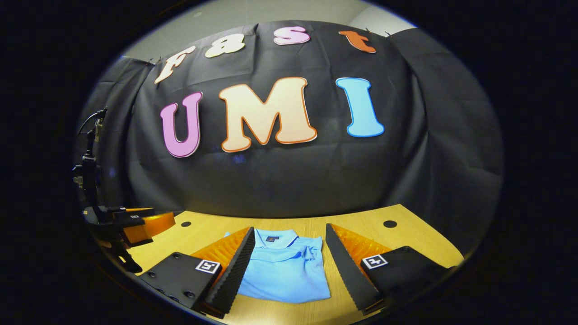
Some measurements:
Of the spot at pixel (185, 132) and the spot at pixel (360, 195), the shallower in depth is the spot at pixel (185, 132).
The distance between the camera and the spot at pixel (294, 163) comes out to 515 mm.
The camera depth at the spot at pixel (299, 172) is 521 mm.
